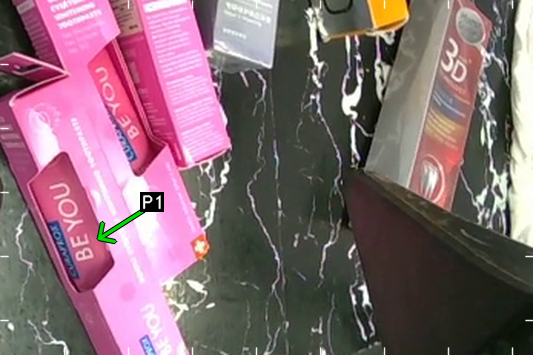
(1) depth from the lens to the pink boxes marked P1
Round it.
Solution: 11 in.
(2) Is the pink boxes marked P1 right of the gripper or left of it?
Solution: Left.
